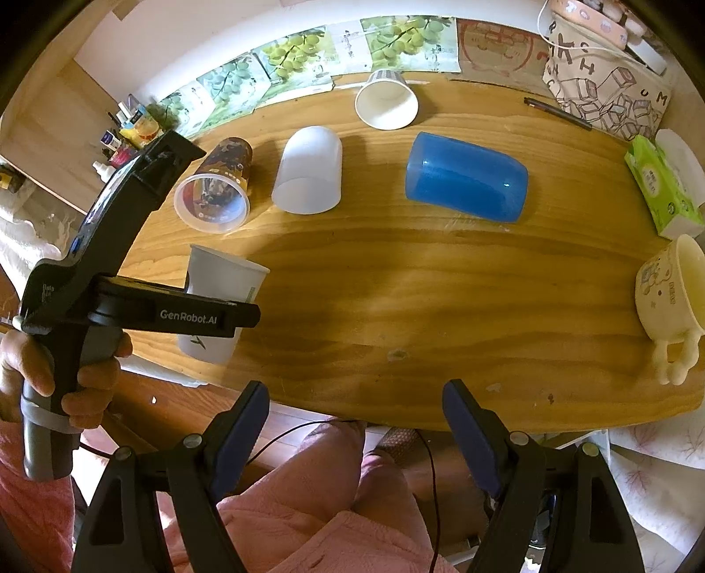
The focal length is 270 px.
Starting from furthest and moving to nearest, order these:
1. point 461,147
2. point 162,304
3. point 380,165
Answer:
point 380,165 > point 461,147 > point 162,304

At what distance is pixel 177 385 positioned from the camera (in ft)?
3.750

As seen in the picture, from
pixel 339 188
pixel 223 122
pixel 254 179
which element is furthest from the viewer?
pixel 223 122

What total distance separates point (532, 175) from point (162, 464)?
1.198 feet

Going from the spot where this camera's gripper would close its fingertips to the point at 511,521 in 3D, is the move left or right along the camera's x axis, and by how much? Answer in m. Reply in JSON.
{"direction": "right", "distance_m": 0.036}

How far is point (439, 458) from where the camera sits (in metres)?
0.824

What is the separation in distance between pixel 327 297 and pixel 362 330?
1.77 inches

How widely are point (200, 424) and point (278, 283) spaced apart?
1.199 m

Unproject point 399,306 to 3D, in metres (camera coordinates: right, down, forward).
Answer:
(0.035, -0.004, 0.226)

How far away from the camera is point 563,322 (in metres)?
0.188

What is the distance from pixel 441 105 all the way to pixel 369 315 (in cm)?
30.6

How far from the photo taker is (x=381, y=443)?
2.885ft

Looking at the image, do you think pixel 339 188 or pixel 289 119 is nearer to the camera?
pixel 339 188

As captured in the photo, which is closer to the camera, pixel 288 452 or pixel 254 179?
pixel 254 179

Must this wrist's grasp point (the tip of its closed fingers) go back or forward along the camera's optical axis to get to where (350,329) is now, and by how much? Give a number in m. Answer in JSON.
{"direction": "forward", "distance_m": 0.101}

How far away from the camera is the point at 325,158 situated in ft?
0.746

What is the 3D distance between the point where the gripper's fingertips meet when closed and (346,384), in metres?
0.094

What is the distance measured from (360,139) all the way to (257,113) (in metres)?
0.245

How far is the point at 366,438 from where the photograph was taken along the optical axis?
898 mm

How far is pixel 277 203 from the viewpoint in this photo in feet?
0.818

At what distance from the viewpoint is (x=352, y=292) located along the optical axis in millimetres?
239

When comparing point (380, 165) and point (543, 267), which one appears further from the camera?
point (380, 165)

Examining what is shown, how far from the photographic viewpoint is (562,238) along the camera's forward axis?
204mm

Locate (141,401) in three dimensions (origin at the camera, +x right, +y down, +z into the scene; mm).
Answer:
(-1291, 541, 1188)

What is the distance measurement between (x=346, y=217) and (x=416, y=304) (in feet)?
0.366

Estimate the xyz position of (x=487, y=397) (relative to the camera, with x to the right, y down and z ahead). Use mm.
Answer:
(103, 68, 191)

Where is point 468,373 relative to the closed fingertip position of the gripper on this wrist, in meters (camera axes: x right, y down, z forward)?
(0.087, 0.013, 0.070)
